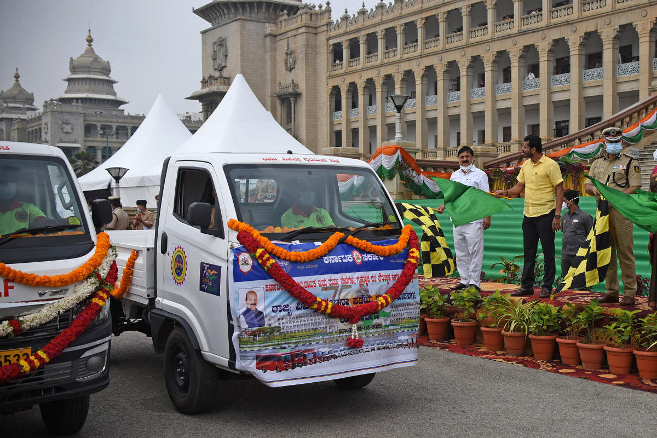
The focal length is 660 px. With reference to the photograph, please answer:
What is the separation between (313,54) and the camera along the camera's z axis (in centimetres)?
6181

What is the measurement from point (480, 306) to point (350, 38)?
171 ft

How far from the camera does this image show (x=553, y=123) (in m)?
42.7

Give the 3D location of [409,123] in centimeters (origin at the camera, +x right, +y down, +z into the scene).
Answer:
(667, -783, 5441)

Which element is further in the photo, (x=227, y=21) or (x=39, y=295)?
(x=227, y=21)

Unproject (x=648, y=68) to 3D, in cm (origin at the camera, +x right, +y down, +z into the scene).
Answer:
(1777, -838, 3684)

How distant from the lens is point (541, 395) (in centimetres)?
645

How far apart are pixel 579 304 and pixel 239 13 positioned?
6305 cm

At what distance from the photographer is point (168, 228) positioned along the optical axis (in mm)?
6535

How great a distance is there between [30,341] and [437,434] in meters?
3.22

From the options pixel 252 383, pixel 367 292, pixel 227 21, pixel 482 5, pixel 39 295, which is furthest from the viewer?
pixel 227 21

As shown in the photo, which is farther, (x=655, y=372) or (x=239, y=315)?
(x=655, y=372)

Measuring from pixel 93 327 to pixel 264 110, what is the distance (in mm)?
19066

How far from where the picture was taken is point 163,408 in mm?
6273

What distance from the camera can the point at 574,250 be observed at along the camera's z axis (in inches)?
406

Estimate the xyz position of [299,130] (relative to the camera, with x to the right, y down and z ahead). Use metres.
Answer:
(-2.71, -8.35, 62.62)

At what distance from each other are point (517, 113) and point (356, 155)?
17.4 metres

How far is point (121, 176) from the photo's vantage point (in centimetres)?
2553

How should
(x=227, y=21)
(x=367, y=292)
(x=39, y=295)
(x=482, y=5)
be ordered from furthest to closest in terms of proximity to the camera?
1. (x=227, y=21)
2. (x=482, y=5)
3. (x=367, y=292)
4. (x=39, y=295)

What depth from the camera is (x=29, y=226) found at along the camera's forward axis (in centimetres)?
547

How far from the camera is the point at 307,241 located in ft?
18.8

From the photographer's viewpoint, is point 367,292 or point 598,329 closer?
point 367,292

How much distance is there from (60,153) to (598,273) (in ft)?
21.5
